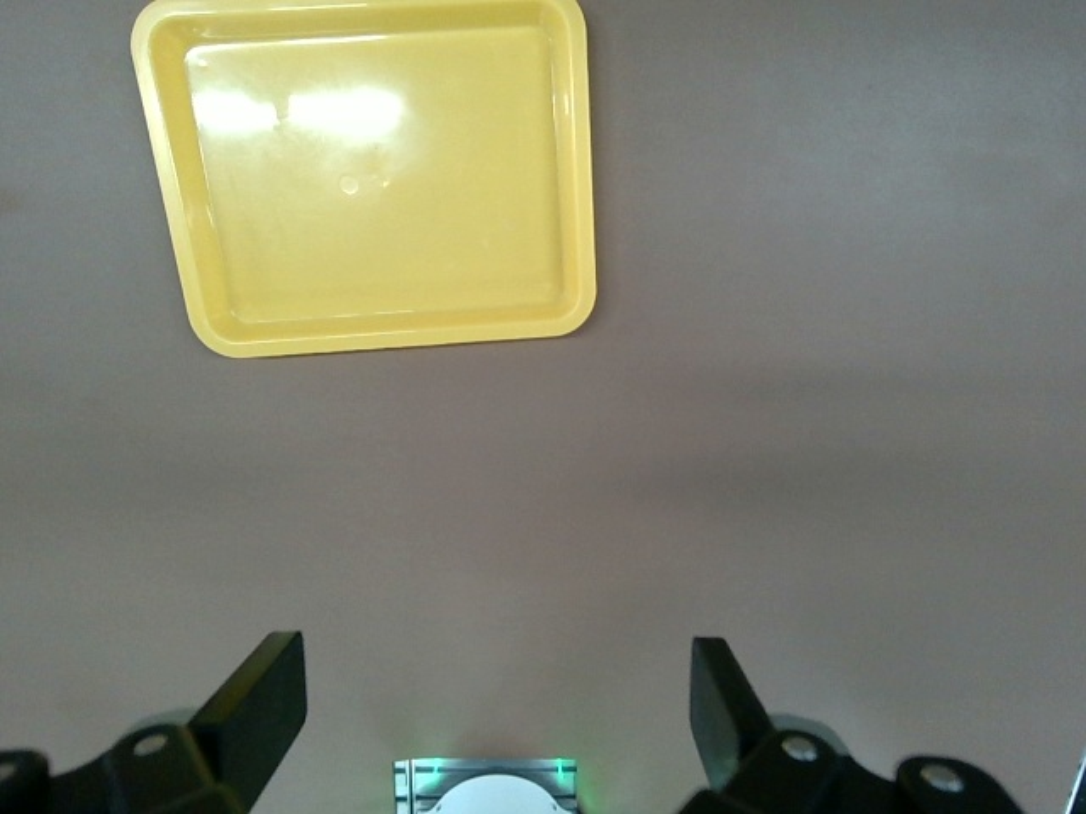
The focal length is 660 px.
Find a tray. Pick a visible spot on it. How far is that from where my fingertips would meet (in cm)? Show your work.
Where the fingertips would meet: pixel (504, 648), depth ≈ 16.4 cm
Tray: pixel (375, 161), depth ≈ 53.2 cm
Forward = object depth - fingertip depth = 53.2 - 16.4 = 36.8 cm
Right of the fingertips ≈ -12.9 cm
Down from the fingertips ≈ -26.2 cm
Total distance = √(forward² + right² + down²) = √(36.8² + (-12.9)² + (-26.2)²) = 47.0 cm
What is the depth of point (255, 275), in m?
0.554
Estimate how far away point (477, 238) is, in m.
0.554
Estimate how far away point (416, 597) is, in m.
0.646
